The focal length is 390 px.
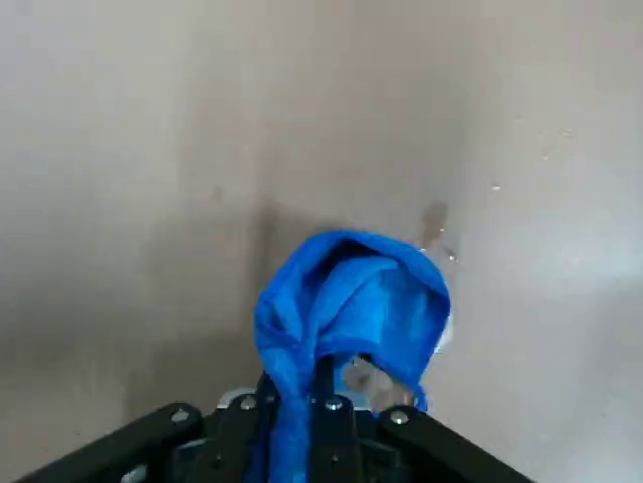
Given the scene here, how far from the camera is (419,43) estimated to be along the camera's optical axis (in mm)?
204

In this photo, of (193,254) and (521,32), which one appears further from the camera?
(521,32)

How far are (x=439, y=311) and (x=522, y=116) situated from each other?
0.486 ft

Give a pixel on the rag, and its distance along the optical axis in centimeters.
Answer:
[352, 297], 14.6 centimeters

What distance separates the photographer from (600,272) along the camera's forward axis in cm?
27.3

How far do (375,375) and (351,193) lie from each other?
93mm

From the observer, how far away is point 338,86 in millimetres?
187

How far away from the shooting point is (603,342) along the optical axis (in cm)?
27.8

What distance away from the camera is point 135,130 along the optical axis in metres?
0.153

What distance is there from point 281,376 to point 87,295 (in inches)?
3.33

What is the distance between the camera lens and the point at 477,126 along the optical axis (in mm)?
223

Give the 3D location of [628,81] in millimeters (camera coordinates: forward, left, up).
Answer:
(277, -218, 119)

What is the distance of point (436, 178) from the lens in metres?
0.212

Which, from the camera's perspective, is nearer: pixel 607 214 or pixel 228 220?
pixel 228 220

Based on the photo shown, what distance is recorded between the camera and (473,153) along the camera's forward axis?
222 mm

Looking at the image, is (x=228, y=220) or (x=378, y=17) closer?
(x=228, y=220)

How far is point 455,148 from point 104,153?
0.173 m

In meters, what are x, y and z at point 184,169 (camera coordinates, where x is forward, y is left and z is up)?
(0.161, 0.057, 0.032)
